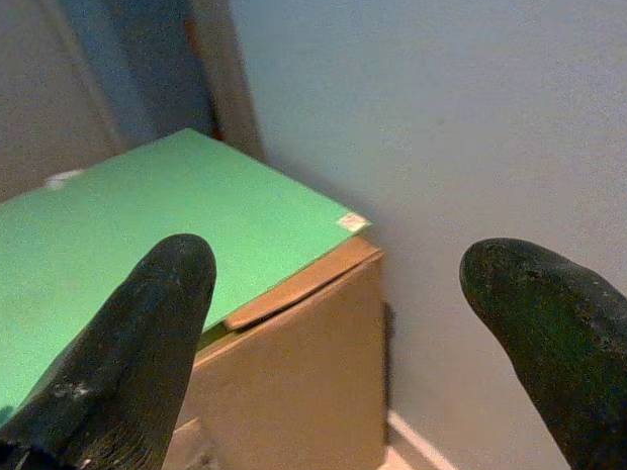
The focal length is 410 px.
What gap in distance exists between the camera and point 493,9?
9.56 inches

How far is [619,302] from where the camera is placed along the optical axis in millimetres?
68

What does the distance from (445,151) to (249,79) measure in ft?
1.050

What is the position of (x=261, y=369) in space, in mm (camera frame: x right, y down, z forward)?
(-49, 127, 389)

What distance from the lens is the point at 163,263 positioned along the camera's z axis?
0.274 ft

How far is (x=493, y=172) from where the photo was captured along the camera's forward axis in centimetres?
30.1

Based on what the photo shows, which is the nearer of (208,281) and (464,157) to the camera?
(208,281)

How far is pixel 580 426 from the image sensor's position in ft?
0.220

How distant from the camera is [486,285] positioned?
0.092 meters

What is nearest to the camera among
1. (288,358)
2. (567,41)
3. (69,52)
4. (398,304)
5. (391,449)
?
(567,41)

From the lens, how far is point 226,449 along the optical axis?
0.416m

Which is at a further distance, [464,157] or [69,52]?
[69,52]

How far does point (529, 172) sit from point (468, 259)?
0.212m

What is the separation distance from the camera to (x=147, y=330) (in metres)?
0.067

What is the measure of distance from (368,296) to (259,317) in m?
0.129

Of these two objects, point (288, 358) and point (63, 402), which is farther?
point (288, 358)

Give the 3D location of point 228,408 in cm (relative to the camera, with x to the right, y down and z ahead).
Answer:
(-8.0, 16.3, 38.5)

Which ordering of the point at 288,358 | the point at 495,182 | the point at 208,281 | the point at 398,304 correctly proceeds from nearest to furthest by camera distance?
the point at 208,281 < the point at 495,182 < the point at 288,358 < the point at 398,304

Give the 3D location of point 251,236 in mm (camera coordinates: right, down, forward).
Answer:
(-70, 1, 459)

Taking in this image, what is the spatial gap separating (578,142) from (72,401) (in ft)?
0.904

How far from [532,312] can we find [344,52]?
1.122ft

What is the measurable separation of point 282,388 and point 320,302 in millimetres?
102

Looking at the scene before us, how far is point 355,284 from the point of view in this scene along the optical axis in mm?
424
